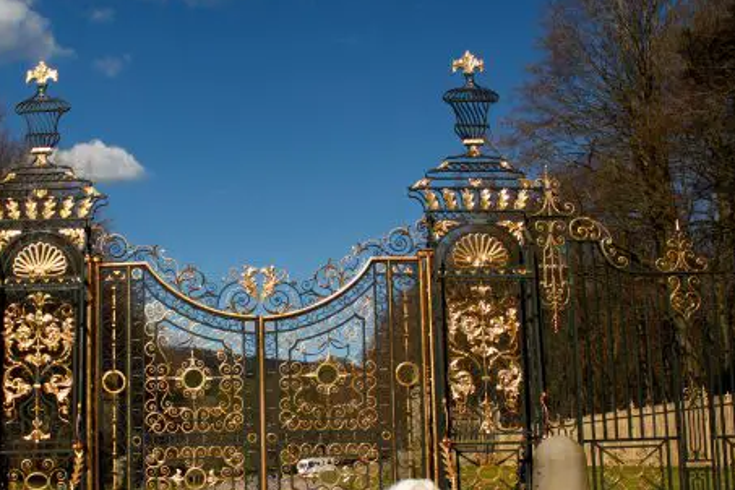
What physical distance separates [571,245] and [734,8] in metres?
11.4

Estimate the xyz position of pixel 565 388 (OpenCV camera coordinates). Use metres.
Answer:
(2.93, 2.15, 16.23)

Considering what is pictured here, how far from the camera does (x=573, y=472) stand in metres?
9.41

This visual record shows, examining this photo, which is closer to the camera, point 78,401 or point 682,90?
point 78,401

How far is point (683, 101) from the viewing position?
85.6ft

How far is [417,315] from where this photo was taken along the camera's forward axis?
14314 mm

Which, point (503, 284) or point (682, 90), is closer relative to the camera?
point (503, 284)

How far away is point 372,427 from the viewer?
45.7ft

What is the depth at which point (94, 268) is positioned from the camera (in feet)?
45.3

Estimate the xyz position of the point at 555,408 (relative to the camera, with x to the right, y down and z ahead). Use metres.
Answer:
(2.65, 2.32, 15.41)

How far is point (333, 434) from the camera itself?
13.9 meters

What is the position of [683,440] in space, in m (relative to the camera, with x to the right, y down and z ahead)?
(3.98, 2.48, 13.88)

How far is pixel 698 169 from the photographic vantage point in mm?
26883

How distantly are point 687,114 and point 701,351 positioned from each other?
10232 millimetres

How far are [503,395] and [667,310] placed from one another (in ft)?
8.60

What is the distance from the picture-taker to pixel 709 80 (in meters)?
24.8

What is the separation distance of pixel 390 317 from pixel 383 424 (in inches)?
55.1

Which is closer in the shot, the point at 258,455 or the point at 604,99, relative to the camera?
the point at 258,455

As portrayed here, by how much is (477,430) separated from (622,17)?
2013 cm

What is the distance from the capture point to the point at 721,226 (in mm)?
22601

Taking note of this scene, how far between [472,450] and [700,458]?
3231 mm
